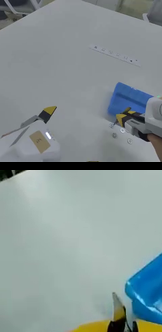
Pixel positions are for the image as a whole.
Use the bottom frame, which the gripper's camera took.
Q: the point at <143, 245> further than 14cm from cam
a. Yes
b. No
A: a. Yes
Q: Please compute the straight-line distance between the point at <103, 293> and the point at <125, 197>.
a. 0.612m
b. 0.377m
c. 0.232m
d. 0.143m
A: c. 0.232m
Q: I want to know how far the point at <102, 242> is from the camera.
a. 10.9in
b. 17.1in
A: a. 10.9in
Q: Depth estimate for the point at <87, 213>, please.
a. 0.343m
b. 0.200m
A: a. 0.343m
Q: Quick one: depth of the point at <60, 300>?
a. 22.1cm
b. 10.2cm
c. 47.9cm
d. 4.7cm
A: a. 22.1cm
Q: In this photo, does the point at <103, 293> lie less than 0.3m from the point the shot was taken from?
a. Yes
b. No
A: a. Yes
